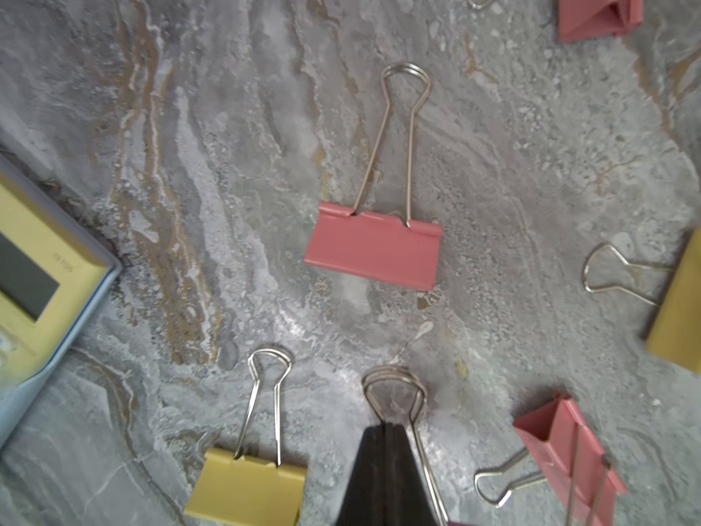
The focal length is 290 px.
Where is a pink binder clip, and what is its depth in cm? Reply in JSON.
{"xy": [369, 245], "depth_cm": 11.3}
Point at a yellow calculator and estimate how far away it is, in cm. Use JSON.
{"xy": [45, 271], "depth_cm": 12.2}
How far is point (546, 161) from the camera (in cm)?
11.6
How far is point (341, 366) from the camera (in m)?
0.137
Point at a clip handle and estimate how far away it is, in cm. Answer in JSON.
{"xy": [281, 355], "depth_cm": 13.4}
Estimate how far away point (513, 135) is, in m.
0.115
